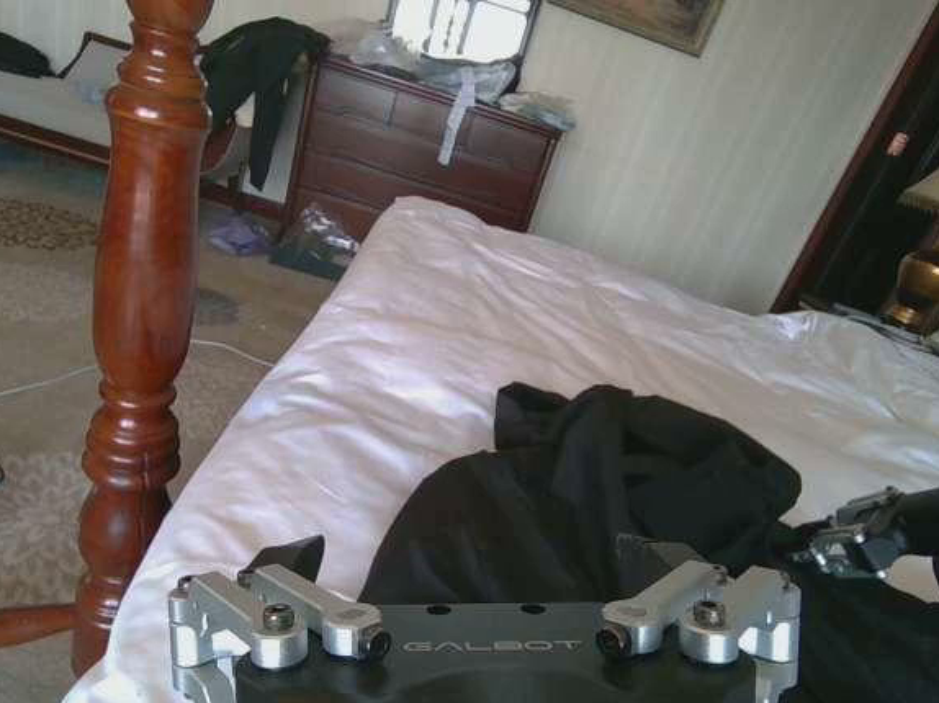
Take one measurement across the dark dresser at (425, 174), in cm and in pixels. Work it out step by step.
Real size ≈ 113.1 cm
Edges: (299, 134), (533, 209)
Size in the image = sqrt((533 - 299)^2 + (209 - 134)^2) = 246 px
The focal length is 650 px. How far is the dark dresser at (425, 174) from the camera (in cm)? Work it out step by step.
Distance from the camera = focal length * real size / size in the image = 650 * 113.1 / 246 = 298.8 cm
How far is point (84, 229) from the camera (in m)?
2.54
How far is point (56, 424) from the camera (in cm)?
143.4
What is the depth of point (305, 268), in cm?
288.1
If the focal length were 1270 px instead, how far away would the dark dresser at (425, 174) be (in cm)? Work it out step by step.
Distance from the camera = focal length * real size / size in the image = 1270 * 113.1 / 246 = 583.9 cm
